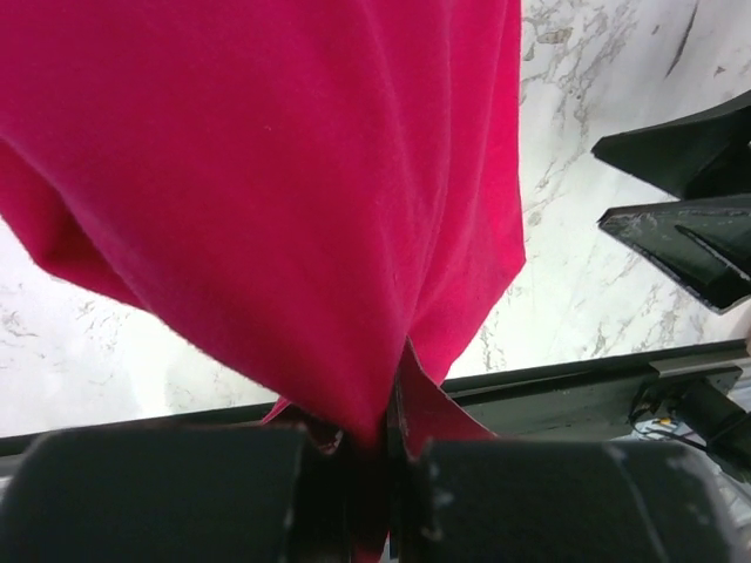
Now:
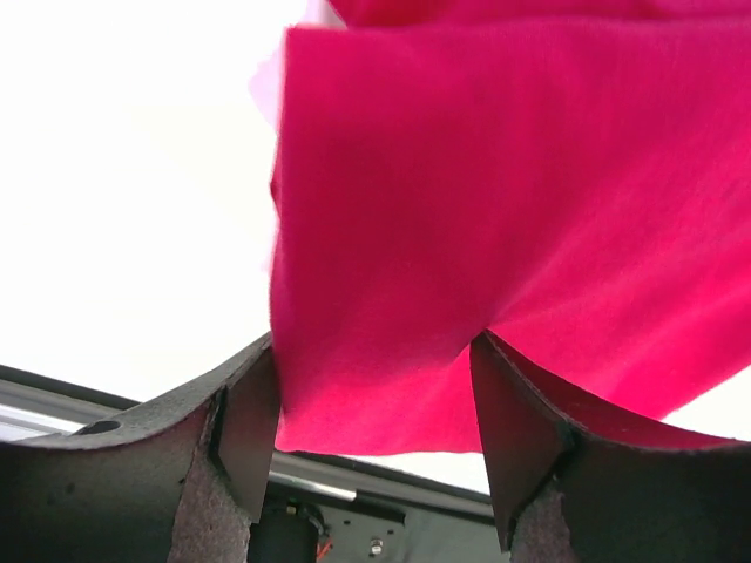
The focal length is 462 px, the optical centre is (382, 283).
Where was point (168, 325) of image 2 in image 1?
[2, 348]
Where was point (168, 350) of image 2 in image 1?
[17, 372]
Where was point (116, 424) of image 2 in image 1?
on the gripper
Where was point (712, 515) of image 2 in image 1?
on the gripper
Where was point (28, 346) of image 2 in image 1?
out of view
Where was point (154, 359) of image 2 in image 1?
[8, 386]
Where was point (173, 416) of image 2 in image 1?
on the gripper
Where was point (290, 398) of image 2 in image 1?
moved
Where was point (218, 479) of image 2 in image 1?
on the gripper
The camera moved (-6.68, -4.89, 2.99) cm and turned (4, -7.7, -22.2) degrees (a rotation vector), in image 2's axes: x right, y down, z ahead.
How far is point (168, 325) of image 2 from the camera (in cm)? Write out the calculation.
Match in image 1: (2, 348)
Lens distortion: small
With the camera's turn undone = (2, 348) rotated by (-4, 7.7, 22.2) degrees = (92, 248)
Disparity in y = 248 - 325 = -77 px
Pixels from centre = 248 - 283 = -35 px
Depth = (focal length · move down - pixels from centre · move ahead) / disparity = (462 · (-4.89) - (-35) · 2.99) / (-77) = (-2259.18 - (-104.65)) / (-77) = -2154.53 / (-77) = 28.0 cm
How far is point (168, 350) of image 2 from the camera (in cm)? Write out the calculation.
Match in image 1: (17, 372)
Lens distortion: small
With the camera's turn undone = (17, 372) rotated by (-4, 7.7, 22.2) degrees = (95, 274)
Disparity in y = 274 - 350 = -76 px
Pixels from centre = 274 - 283 = -9 px
Depth = (focal length · move down - pixels from centre · move ahead) / disparity = (462 · (-4.89) - (-9) · 2.99) / (-76) = (-2259.18 - (-26.91)) / (-76) = -2232.27 / (-76) = 29.4 cm
